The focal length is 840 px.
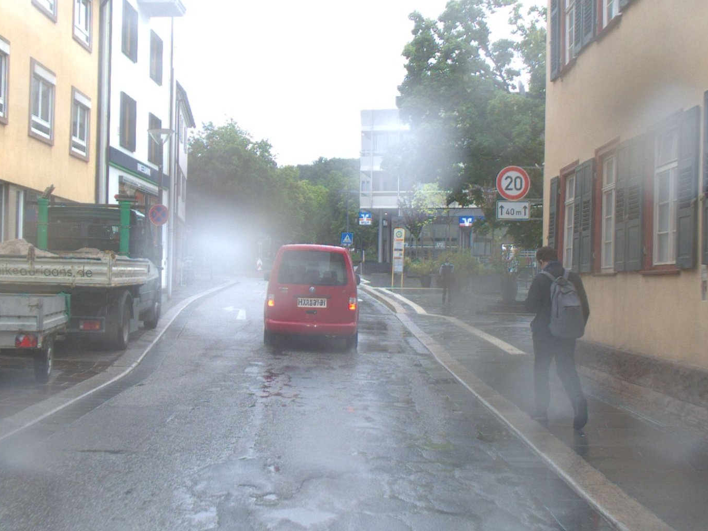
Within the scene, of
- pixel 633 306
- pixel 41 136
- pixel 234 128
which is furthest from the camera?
pixel 234 128

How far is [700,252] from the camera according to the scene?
8.02 meters

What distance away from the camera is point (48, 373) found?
9159 millimetres

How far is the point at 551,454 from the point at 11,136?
1637 centimetres

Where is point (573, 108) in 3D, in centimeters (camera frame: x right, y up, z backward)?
(337, 230, -1301)

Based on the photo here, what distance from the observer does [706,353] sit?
8.05 m

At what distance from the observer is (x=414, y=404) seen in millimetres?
9596

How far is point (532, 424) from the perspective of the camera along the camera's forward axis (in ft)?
27.2

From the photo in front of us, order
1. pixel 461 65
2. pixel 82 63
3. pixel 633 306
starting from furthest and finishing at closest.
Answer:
pixel 82 63
pixel 461 65
pixel 633 306

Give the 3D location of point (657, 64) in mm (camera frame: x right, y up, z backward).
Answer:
(3396, 2148, -9492)

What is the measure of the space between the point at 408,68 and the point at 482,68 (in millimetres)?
2063

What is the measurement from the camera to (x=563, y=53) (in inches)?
538

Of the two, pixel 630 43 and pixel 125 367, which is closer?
pixel 630 43

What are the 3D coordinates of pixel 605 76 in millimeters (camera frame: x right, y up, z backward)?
(3386, 2433, -11390)

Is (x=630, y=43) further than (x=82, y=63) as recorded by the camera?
No

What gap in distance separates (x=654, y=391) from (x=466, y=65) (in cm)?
1213

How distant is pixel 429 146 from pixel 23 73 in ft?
33.9

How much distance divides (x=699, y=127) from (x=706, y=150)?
22cm

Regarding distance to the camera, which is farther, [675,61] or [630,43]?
[630,43]

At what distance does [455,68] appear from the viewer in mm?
19901

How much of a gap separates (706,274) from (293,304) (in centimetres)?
771

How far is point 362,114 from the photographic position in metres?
77.2

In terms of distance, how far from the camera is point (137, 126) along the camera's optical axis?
30.4 metres
